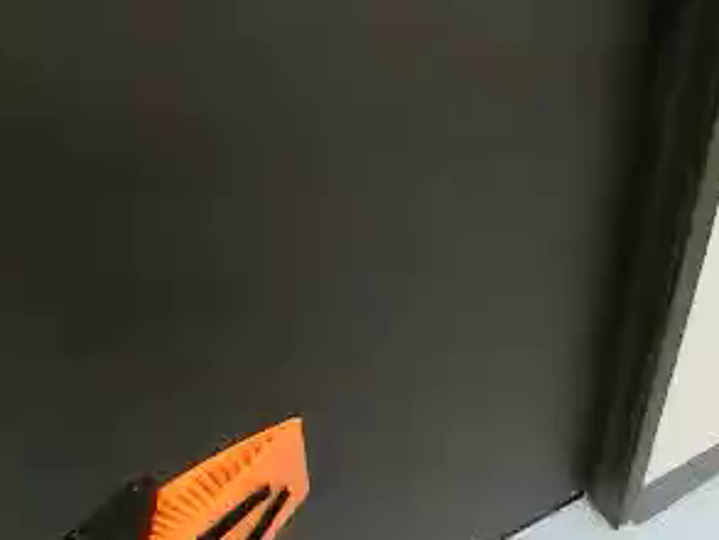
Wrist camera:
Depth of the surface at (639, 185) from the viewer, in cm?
60.4 cm
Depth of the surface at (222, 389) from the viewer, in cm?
60.3 cm
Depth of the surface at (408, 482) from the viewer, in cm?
76.7 cm
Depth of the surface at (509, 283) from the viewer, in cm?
63.8 cm
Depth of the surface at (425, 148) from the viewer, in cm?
51.5 cm
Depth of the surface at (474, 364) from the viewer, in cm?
69.0 cm
